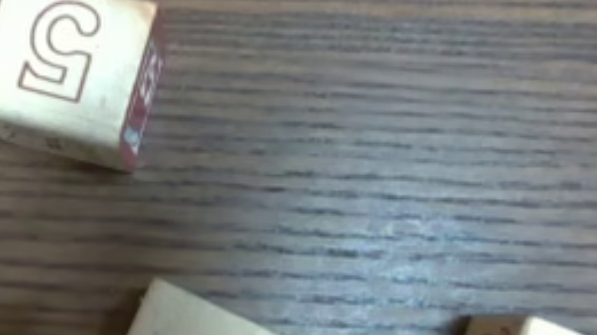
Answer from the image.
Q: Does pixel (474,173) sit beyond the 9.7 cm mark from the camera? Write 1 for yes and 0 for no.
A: 1
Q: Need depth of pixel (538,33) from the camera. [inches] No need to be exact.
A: approx. 7 in
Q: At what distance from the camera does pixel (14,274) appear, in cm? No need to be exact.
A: approx. 16 cm
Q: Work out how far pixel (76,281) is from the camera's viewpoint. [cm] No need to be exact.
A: approx. 16 cm
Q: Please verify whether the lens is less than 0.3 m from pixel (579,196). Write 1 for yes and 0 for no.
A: 1
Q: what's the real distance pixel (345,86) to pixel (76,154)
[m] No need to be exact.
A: approx. 0.06 m
